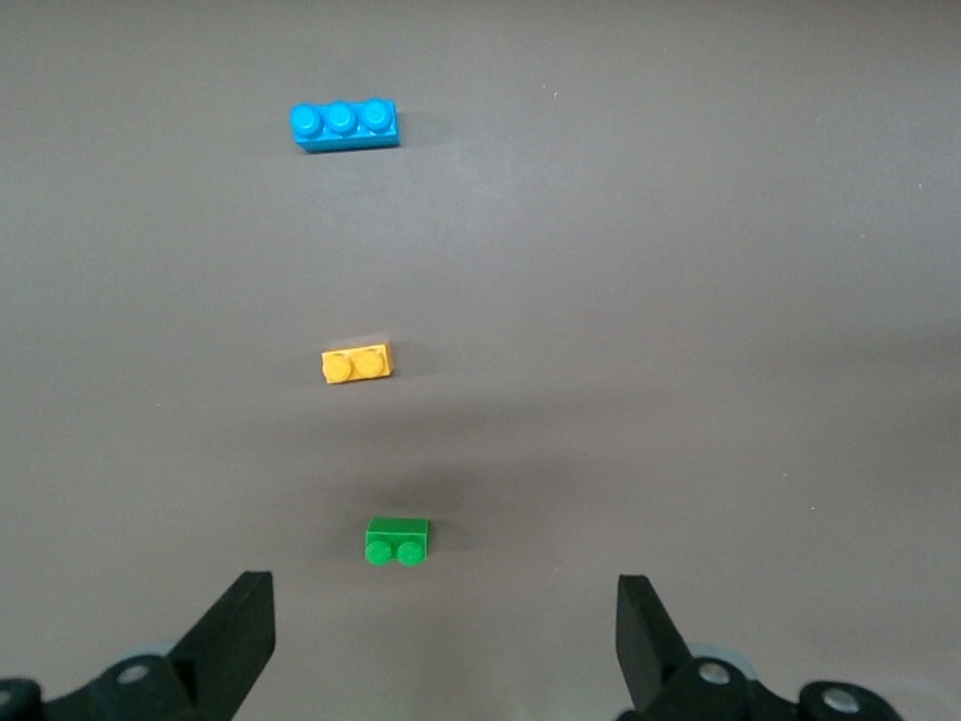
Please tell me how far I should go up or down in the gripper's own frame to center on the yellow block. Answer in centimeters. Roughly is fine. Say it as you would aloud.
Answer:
Up three centimetres.
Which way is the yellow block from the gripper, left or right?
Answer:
Left.
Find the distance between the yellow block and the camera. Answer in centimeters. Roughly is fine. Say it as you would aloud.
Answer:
Fifty-six centimetres.
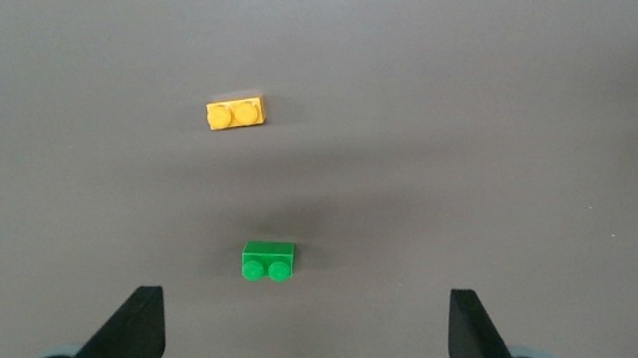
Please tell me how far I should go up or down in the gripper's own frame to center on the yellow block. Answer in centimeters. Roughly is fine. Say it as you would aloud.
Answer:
Up three centimetres.
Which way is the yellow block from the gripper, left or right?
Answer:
Left.
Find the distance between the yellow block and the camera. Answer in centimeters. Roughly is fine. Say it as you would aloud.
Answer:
Fifty-six centimetres.
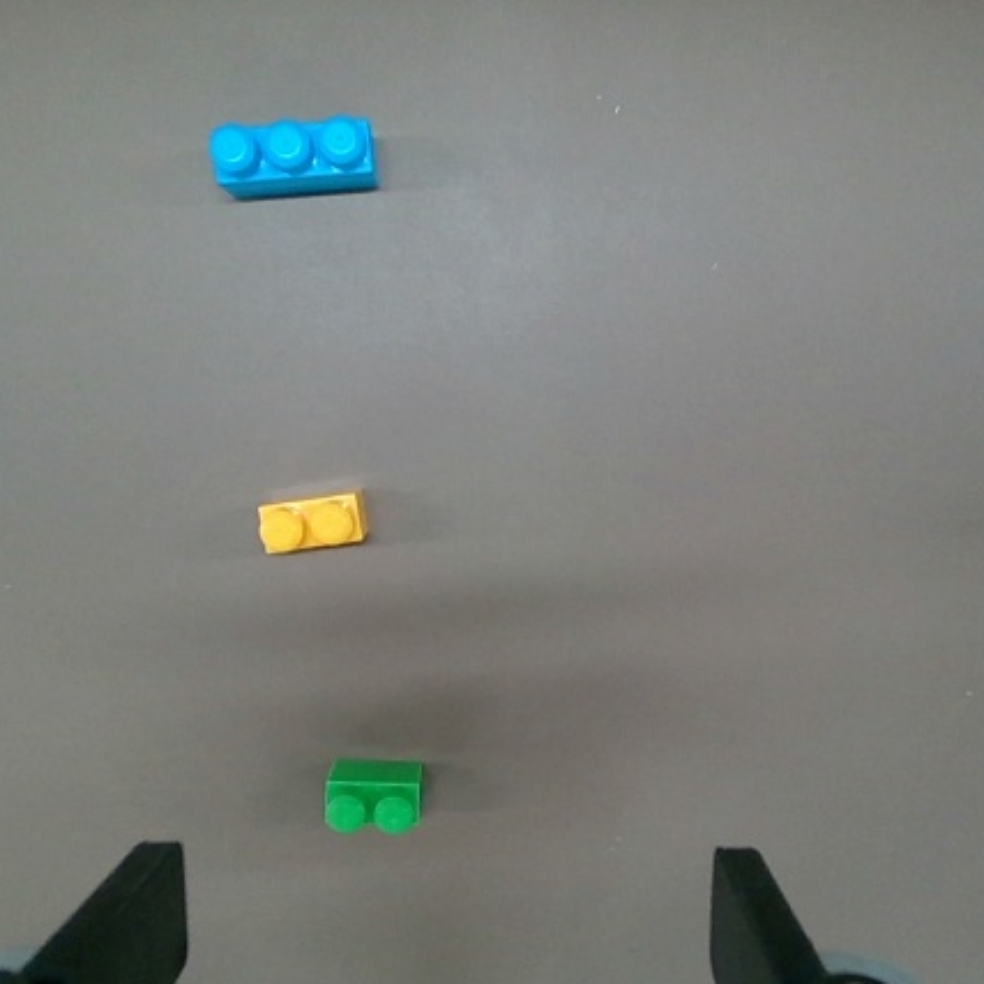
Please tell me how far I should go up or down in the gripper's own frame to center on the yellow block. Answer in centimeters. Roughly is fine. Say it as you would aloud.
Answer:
Up three centimetres.
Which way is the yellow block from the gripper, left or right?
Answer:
Left.
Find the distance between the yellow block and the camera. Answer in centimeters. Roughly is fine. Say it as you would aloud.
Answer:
Fifty-six centimetres.
